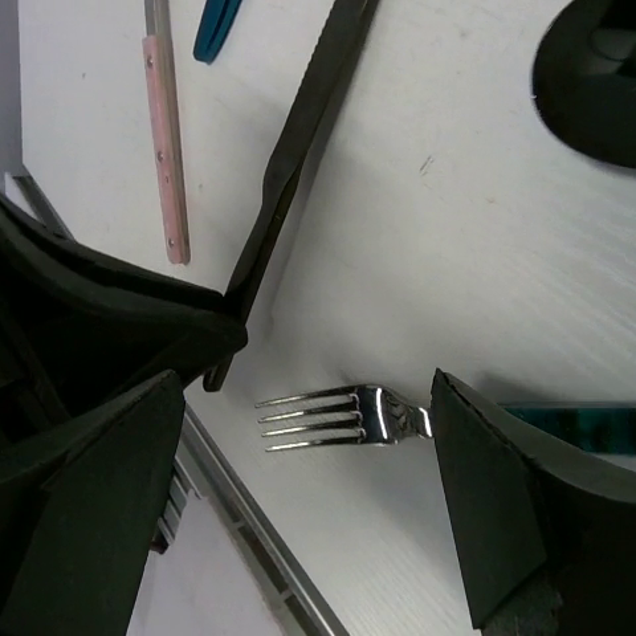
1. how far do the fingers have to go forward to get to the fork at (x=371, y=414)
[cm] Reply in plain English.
1.8 cm ahead.
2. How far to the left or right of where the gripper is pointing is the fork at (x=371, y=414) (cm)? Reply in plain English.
2.2 cm to the right, roughly.
